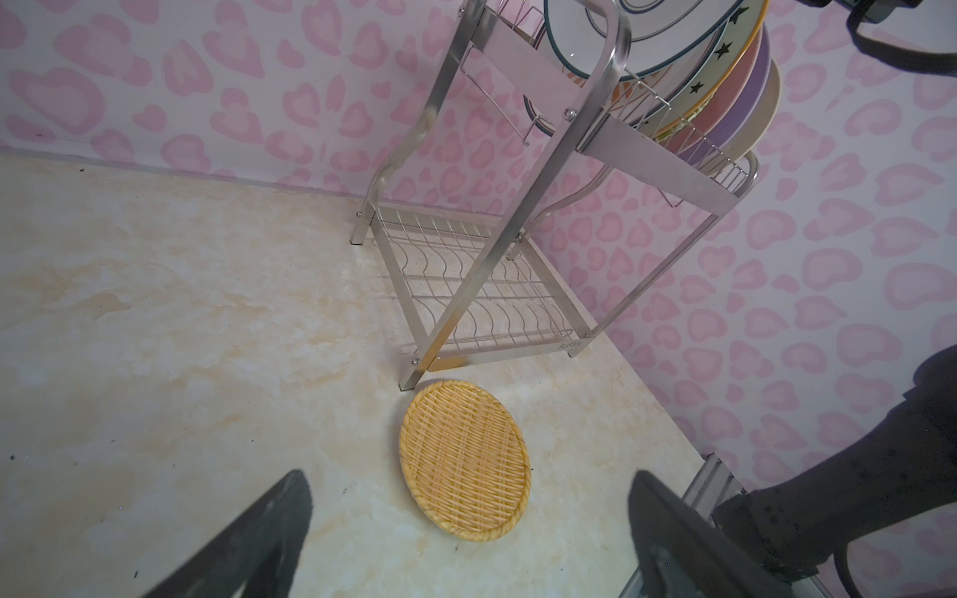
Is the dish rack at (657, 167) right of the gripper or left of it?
For the dish rack at (657, 167), it's right.
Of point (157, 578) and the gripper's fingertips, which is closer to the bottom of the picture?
Point (157, 578) is nearer the bottom of the picture than the gripper's fingertips.
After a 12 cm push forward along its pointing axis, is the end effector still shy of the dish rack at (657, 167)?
Yes.
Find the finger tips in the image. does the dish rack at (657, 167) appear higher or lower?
In the image, the dish rack at (657, 167) appears higher than the finger tips.
